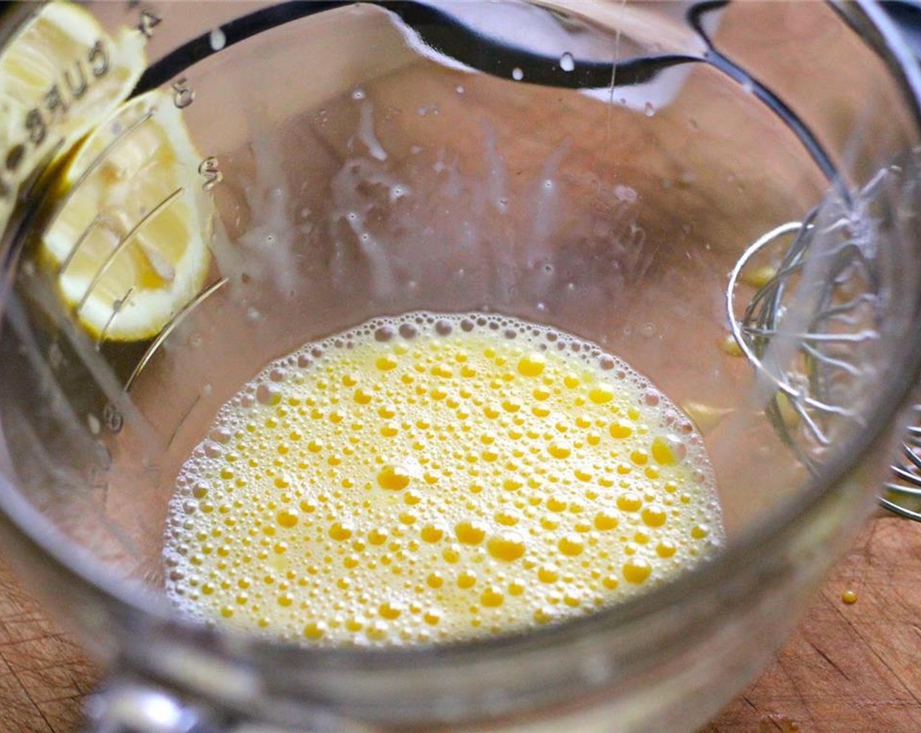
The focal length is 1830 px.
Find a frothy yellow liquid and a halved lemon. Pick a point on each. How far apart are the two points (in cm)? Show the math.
Frothy yellow liquid: at (437, 489), depth ≈ 41.0 cm
Halved lemon: at (132, 222), depth ≈ 40.9 cm
Gap across the image ≈ 9.1 cm
Depth gap = 41.0 − 40.9 = 0.1 cm
Distance = √(gap across the image² + depth gap²) = √(9.1² + 0.1²) = 9.1 cm
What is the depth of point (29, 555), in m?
0.315
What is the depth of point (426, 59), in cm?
43.2
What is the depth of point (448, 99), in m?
0.439
